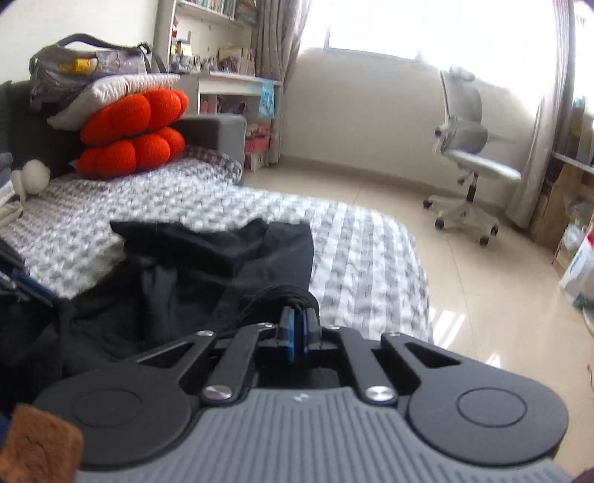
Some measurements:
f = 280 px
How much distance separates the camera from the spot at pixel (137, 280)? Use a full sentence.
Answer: Seen from the camera, the spot at pixel (137, 280) lies at a depth of 27.0 centimetres.
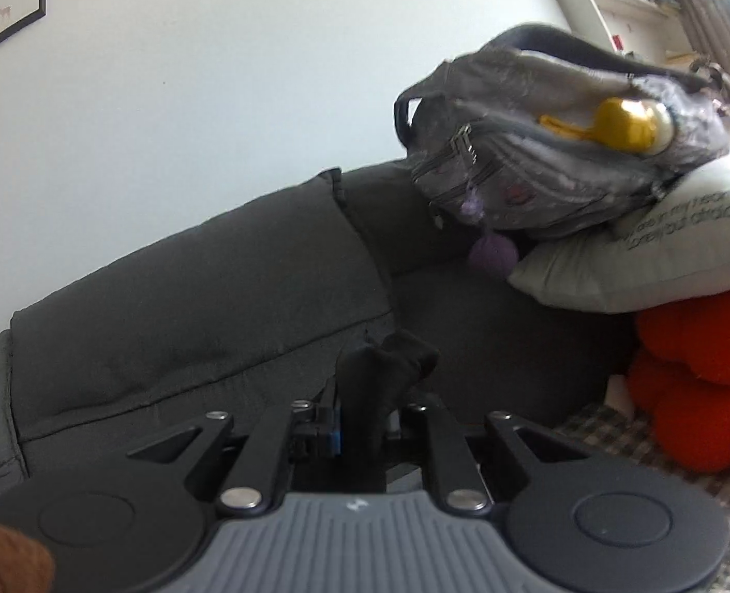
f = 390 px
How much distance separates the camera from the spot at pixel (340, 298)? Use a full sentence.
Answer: Seen from the camera, the spot at pixel (340, 298) lies at a depth of 43.5 centimetres.
